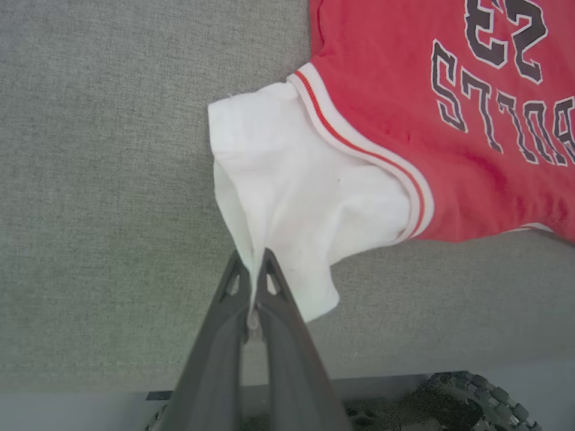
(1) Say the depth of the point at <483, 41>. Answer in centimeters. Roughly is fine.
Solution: About 24 cm
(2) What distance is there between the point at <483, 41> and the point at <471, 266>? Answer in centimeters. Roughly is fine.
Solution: About 18 cm
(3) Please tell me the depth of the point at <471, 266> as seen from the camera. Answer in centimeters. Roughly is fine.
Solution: About 22 cm
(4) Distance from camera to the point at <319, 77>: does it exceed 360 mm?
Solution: No
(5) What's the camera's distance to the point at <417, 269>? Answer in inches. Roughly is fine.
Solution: About 8 in
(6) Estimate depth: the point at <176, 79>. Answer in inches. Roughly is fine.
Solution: About 6 in
